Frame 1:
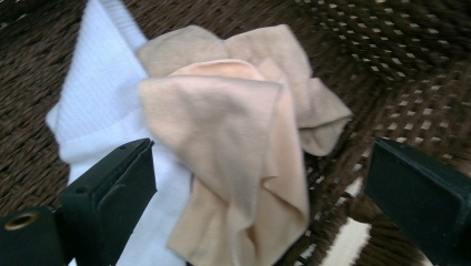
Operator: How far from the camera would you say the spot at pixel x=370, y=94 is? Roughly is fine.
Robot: approximately 24 cm
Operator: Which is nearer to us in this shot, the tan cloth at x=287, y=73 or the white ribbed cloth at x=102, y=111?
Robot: the white ribbed cloth
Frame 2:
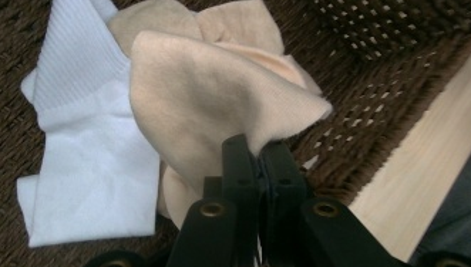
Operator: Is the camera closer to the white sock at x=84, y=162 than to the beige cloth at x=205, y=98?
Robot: no
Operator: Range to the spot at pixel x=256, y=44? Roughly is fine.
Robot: approximately 24 cm
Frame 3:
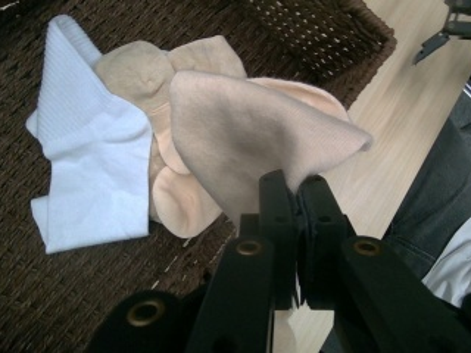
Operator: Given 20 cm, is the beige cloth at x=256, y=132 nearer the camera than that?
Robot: yes
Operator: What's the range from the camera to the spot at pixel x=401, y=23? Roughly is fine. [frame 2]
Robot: approximately 24 cm
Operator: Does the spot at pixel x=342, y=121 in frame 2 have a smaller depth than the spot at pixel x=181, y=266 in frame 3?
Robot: yes
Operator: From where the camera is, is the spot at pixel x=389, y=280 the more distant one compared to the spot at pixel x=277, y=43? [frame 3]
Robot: no
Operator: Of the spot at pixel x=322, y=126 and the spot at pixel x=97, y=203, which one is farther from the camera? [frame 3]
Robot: the spot at pixel x=97, y=203
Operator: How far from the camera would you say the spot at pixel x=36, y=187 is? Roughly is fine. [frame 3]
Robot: approximately 28 cm
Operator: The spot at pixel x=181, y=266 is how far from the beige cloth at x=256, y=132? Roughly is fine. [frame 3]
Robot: approximately 22 cm
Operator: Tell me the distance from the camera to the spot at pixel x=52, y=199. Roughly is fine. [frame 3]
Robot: approximately 28 cm
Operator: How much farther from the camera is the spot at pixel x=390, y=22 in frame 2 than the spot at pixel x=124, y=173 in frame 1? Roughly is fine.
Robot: 17 cm
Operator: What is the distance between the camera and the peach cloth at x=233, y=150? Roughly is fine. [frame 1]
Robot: approximately 13 cm
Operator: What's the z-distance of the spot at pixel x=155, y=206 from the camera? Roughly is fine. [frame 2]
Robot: approximately 21 cm
